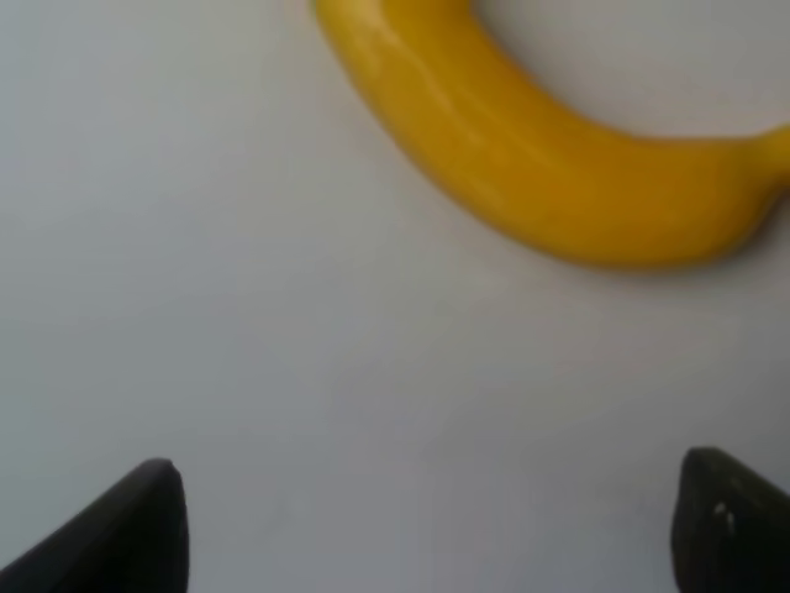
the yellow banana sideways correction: 0.047 meters right
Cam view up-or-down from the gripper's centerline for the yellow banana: up
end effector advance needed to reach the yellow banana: 0.095 meters
